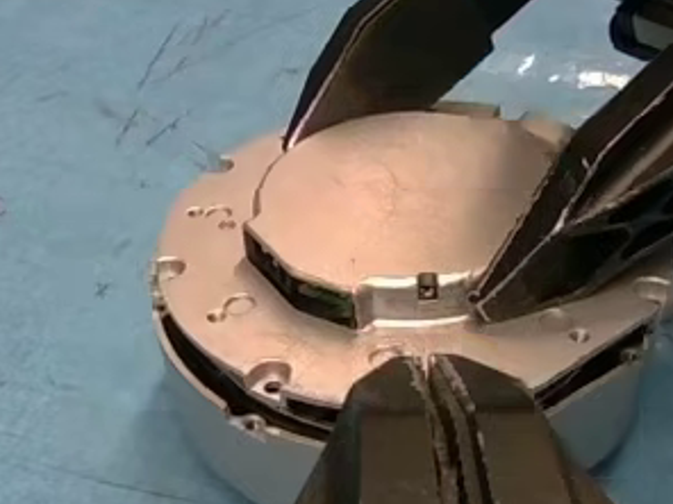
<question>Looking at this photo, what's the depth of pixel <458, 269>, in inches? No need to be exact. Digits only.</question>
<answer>5</answer>
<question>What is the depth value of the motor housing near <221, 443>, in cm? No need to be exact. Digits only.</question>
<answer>15</answer>
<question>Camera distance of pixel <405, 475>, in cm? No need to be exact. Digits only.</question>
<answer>7</answer>
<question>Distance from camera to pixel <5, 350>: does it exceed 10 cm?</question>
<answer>yes</answer>
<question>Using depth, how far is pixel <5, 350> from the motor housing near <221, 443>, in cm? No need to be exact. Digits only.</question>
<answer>8</answer>
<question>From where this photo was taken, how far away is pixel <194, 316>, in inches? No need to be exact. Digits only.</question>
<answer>6</answer>
